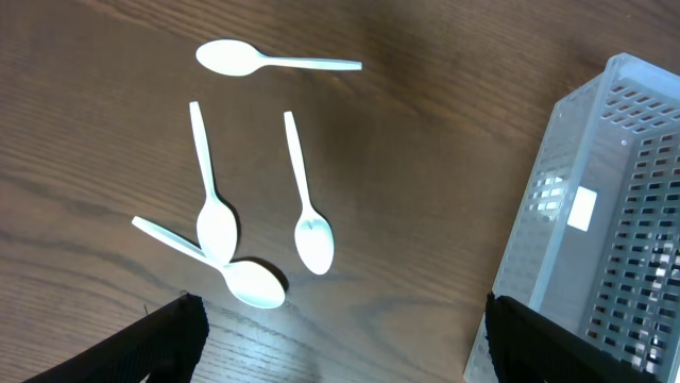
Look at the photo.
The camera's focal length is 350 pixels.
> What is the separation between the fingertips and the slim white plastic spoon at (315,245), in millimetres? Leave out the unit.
254
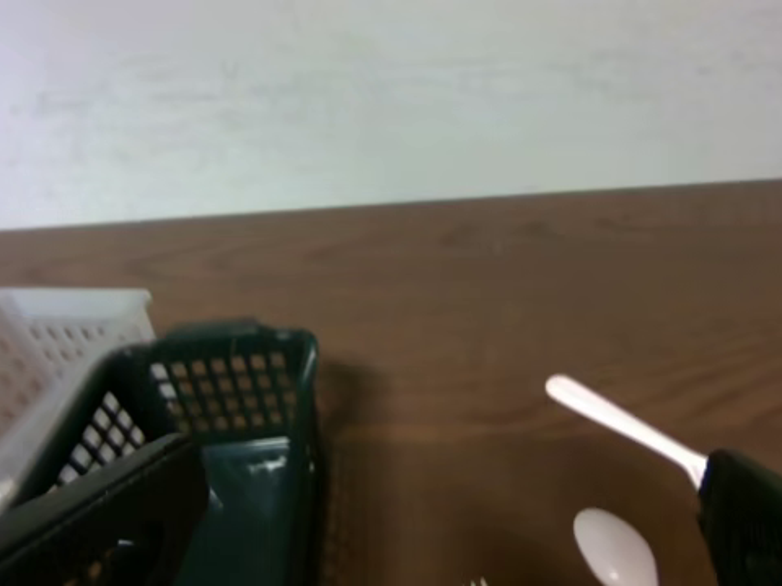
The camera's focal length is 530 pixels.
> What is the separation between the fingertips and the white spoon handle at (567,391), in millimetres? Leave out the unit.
290
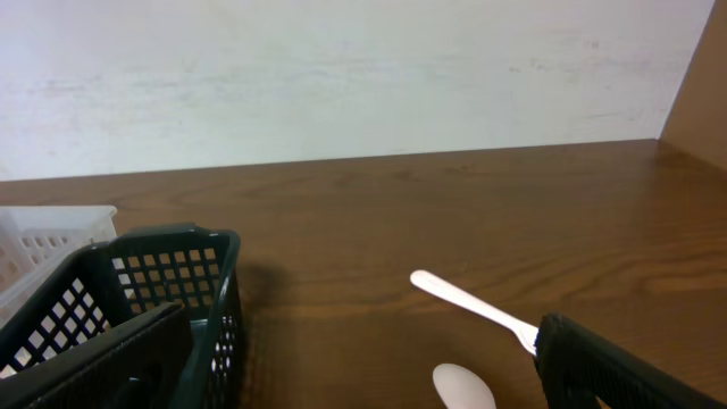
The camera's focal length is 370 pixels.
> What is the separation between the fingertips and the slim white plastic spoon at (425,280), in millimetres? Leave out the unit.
270
